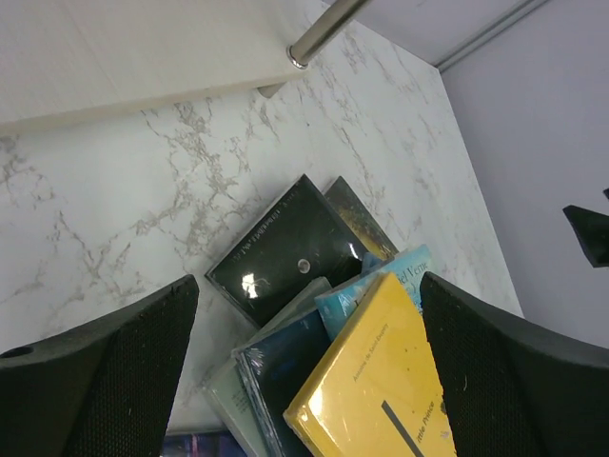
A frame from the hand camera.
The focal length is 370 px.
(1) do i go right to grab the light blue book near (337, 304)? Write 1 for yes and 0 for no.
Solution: 1
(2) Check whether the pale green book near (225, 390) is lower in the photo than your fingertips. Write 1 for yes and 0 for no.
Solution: 1
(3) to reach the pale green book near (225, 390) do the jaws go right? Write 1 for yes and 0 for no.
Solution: 0
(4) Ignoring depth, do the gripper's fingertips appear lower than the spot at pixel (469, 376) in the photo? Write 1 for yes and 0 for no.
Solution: 0
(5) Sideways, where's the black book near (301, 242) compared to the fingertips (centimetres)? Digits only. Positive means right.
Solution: -0.7
